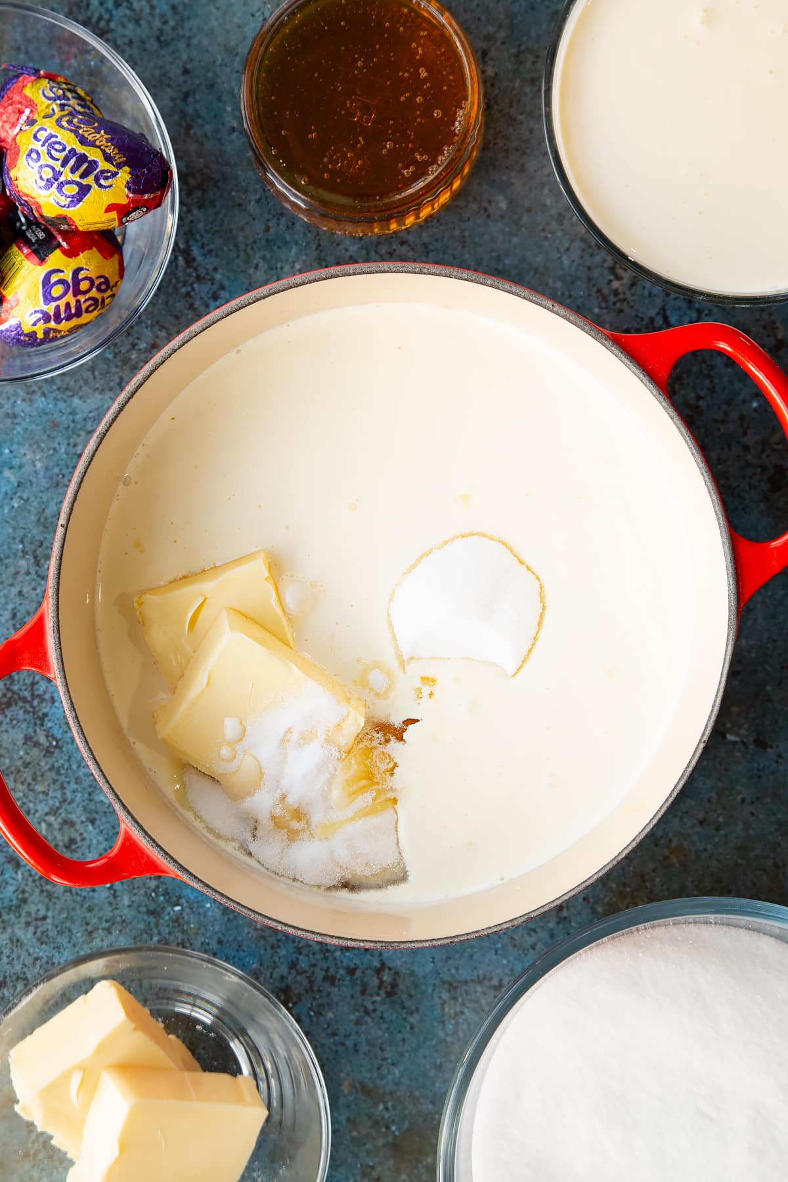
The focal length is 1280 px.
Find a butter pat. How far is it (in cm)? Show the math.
Location: (257, 712)
Endpoints: (178, 685), (351, 743)
Size in pixels = √((351 − 178)² + (743 − 685)²) = 182 px
Actual size ≈ 6.7 cm
Distance from the camera = focal length × actual size / size in pixels = 1280 × 6.7 / 182 = 47.1 cm
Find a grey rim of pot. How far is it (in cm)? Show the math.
Location: (264, 295)
Endpoints: (104, 792), (638, 366)
Size in pixels = √((638 − 104)² + (792 − 366)²) = 683 px
Actual size ≈ 24.0 cm
Distance from the camera = focal length × actual size / size in pixels = 1280 × 24.0 / 683 = 45.0 cm
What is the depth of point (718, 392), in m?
0.497
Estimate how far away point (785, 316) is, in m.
0.494
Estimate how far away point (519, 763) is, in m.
0.489
